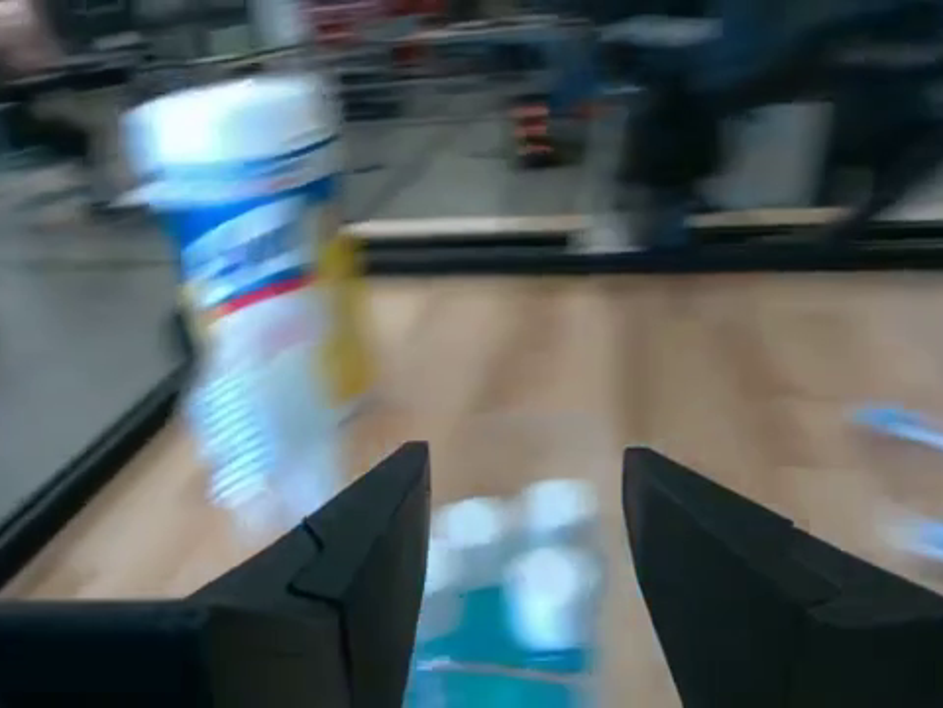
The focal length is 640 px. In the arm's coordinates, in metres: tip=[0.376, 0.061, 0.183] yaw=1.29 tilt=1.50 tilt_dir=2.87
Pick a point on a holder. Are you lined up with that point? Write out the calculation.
Holder: pixel (511, 581)
Where the gripper would land, going straight down: below the picture
Error right in the picture ≈ -0.004 m
Error up in the picture ≈ 0.140 m
Picture right, in the arm's axes = (cos(yaw), sin(yaw)) = (cos(1.29), sin(1.29)) = (0.277, 0.961)
Picture up, in the arm's axes = (-sin(yaw), cos(yaw)) = (-0.961, 0.277)
Move = error right × picture right + error up × picture up = -0.004 × (0.277, 0.961) + 0.140 × (-0.961, 0.277) = (-0.136, 0.035) m
Goal = tip + move = (0.376, 0.061) + (-0.136, 0.035) = (0.240, 0.096) m
Length of the move = √((-0.136)² + 0.035²) = 0.140 m
Lined up (within 0.02 m)? 0.140 ≥ 0.02, so no
